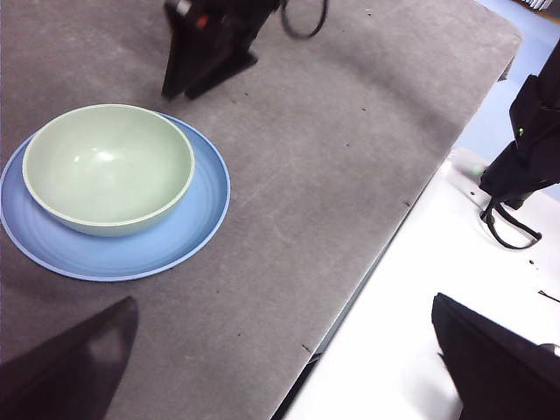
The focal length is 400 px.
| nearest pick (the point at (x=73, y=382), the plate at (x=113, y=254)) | the point at (x=73, y=382) |
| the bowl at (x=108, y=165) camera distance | 41.2 centimetres |
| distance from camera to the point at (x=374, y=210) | 45.9 centimetres |
